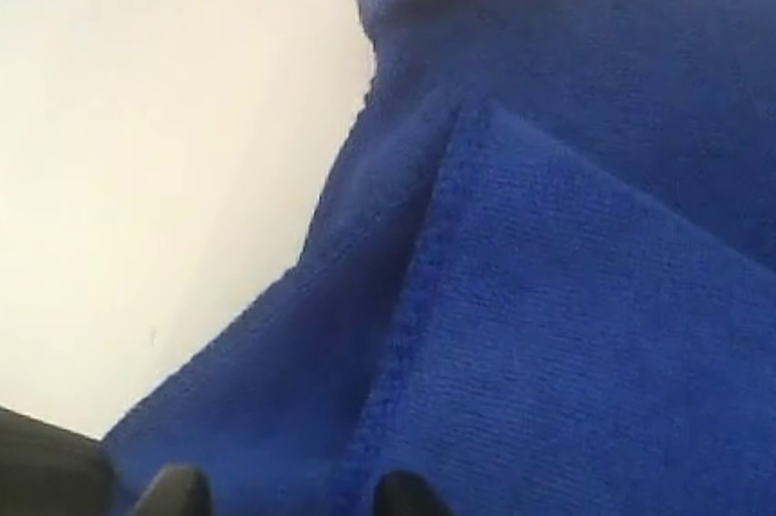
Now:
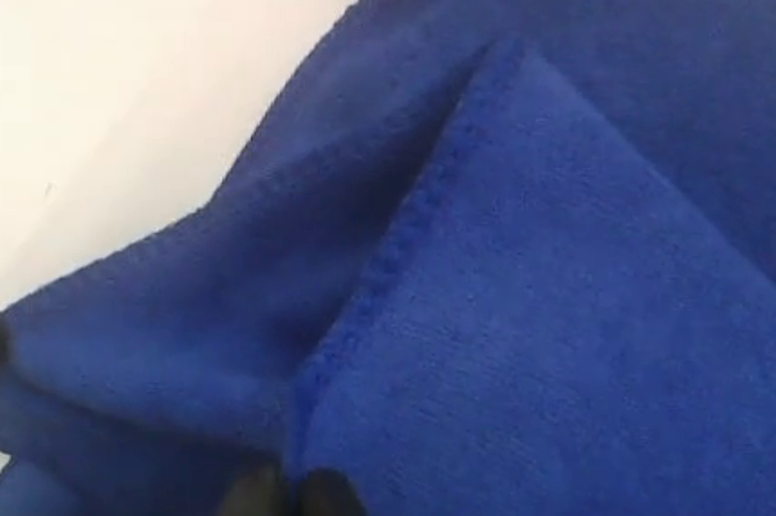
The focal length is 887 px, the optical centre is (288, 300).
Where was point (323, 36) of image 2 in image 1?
[344, 144]
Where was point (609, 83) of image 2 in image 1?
[585, 126]
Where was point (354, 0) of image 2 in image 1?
[362, 107]
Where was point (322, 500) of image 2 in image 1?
on the gripper
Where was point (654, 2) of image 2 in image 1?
[609, 41]
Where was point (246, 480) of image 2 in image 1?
on the gripper
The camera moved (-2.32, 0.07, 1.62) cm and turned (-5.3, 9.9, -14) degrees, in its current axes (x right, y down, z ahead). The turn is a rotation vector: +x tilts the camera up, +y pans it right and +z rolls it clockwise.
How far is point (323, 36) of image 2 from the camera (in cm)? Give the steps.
Same point in image 1: (344, 144)
Lens distortion: small
Without the rotation = (344, 144) rotated by (5.3, -9.9, 14) degrees = (238, 58)
Disparity in x = 238 − 323 = -85 px
Pixels from centre = 238 − 288 = -50 px
Depth = (focal length × move right − pixels from centre × move ahead) / disparity = (887 × (-2.32) − (-50) × 1.62) / (-85) = (-2057.84 − (-81)) / (-85) = -1976.84 / (-85) = 23.3 cm
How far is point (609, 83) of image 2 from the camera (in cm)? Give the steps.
Same point in image 1: (585, 126)
Lens distortion: small
Without the rotation = (585, 126) rotated by (5.3, -9.9, 14) degrees = (469, 107)
Disparity in x = 469 − 609 = -140 px
Pixels from centre = 469 − 288 = 181 px
Depth = (focal length × move right − pixels from centre × move ahead) / disparity = (887 × (-2.32) − 181 × 1.62) / (-140) = (-2057.84 − 293.22) / (-140) = -2351.06 / (-140) = 16.8 cm
